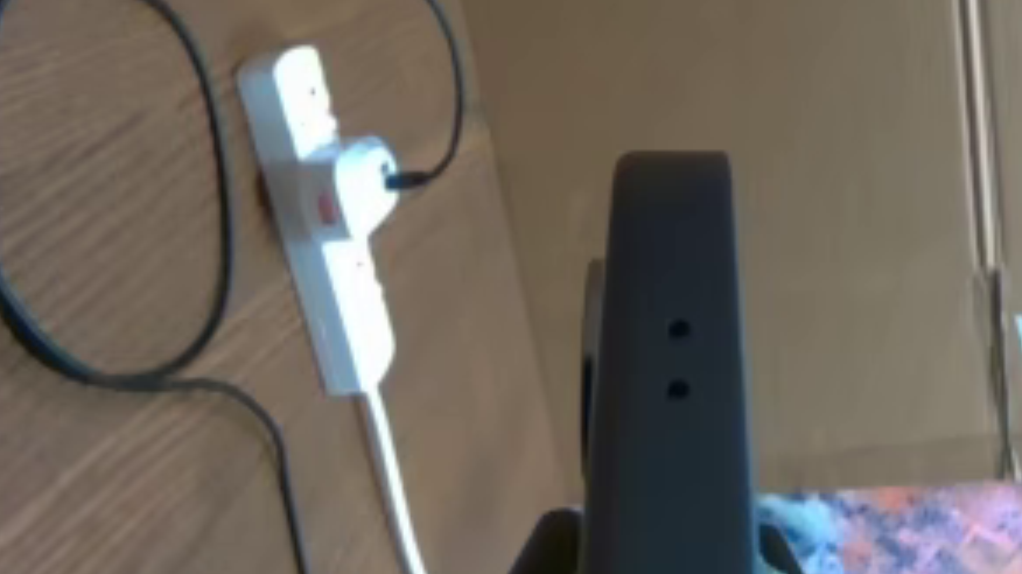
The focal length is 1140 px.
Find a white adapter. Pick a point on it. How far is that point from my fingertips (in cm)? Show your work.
Where the fingertips would meet: at (667, 568), depth ≈ 9.5 cm
White adapter: at (330, 176), depth ≈ 62.2 cm
Forward = object depth - fingertip depth = 62.2 - 9.5 = 52.7 cm
Right of the fingertips ≈ -18.9 cm
Down from the fingertips ≈ -2.8 cm
Total distance = √(forward² + right² + down²) = √(52.7² + (-18.9)² + (-2.8)²) = 56.1 cm
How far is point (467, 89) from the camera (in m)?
0.99
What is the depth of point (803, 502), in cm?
114.4
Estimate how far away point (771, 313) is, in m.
1.07
